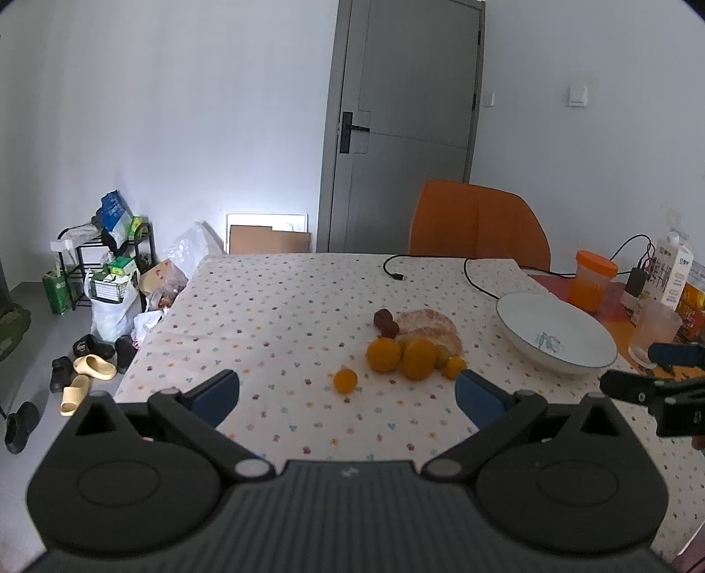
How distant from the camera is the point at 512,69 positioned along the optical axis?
1.25m

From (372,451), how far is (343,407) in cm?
5.8

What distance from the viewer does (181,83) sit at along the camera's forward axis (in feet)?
4.42

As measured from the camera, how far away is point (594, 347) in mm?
388

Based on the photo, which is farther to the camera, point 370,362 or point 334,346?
point 334,346

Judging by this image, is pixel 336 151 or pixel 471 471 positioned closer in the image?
pixel 471 471

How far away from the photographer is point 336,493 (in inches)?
2.04

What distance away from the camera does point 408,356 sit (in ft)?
1.11

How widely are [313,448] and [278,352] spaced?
0.454 ft

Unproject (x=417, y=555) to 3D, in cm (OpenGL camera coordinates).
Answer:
(1.0, -3.9, -3.7)

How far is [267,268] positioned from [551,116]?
1346 mm

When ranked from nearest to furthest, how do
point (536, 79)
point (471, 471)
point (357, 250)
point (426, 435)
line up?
point (471, 471), point (426, 435), point (536, 79), point (357, 250)

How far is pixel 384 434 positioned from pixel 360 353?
0.403 ft

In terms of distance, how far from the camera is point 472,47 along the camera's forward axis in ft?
4.76

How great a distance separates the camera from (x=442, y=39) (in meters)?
1.42

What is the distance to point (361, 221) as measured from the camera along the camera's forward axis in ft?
6.09

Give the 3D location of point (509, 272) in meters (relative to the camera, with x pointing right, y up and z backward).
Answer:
(0.362, 0.049, -0.679)
